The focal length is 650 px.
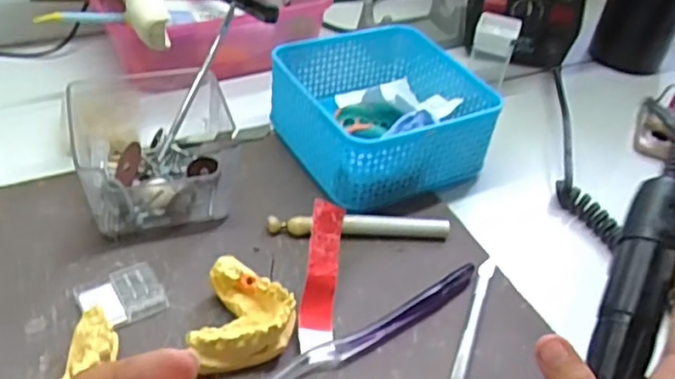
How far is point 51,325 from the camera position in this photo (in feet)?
1.174

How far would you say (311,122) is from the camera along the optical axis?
0.443 m

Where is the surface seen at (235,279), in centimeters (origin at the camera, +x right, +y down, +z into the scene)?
(-5.7, 5.0, 36.5)

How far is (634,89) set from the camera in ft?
2.044

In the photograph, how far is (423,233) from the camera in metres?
0.433

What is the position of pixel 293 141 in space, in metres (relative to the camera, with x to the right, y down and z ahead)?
(-0.032, -0.035, 0.476)

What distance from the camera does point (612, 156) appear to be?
577 millimetres

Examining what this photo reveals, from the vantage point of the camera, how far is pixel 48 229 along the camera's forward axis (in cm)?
40.6

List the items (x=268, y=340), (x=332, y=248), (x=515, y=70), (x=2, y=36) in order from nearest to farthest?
1. (x=268, y=340)
2. (x=332, y=248)
3. (x=2, y=36)
4. (x=515, y=70)

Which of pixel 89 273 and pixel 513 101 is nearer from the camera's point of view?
pixel 89 273

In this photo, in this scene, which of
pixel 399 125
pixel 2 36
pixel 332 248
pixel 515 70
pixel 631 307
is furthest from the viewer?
pixel 515 70

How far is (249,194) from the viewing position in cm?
44.6

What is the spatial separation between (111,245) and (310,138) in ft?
0.481

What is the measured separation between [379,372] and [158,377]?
0.195m

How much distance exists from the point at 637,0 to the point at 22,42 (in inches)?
21.23

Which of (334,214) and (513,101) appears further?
(513,101)

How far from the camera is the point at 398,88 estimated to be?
0.545 m

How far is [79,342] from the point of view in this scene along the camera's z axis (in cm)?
33.6

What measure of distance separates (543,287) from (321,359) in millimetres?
218

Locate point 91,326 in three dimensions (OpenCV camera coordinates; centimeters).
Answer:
(-12.8, 7.1, 33.9)

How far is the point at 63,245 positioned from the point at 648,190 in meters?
0.329

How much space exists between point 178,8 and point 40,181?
0.170 metres

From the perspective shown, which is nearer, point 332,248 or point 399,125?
point 332,248
